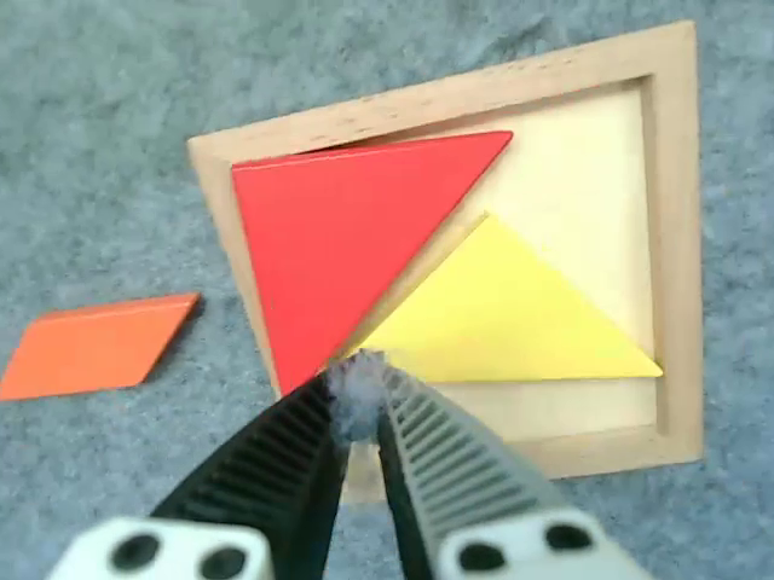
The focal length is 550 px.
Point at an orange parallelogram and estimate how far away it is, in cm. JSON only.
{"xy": [98, 344], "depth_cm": 16.2}
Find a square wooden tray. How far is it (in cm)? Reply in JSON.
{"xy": [677, 242], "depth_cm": 14.8}
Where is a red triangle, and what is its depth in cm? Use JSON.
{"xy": [328, 236], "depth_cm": 14.6}
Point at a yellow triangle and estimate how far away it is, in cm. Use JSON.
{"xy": [508, 319], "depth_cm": 15.7}
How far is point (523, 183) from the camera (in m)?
0.15
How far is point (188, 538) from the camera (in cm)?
7.4
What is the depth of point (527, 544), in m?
0.07
